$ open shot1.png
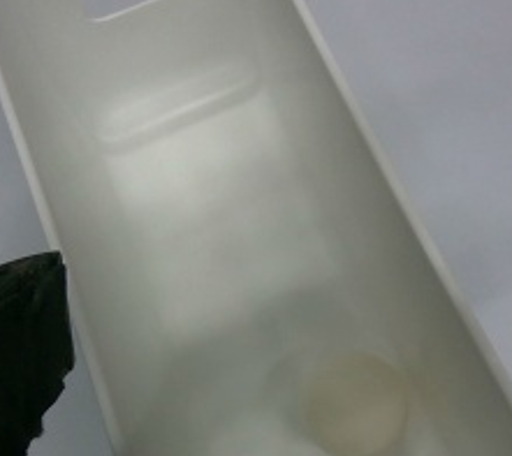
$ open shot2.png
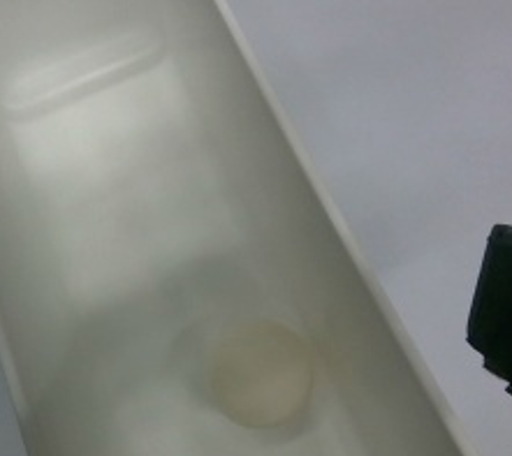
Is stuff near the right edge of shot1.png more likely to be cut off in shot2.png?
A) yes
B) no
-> B
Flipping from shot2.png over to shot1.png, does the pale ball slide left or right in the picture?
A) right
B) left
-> A
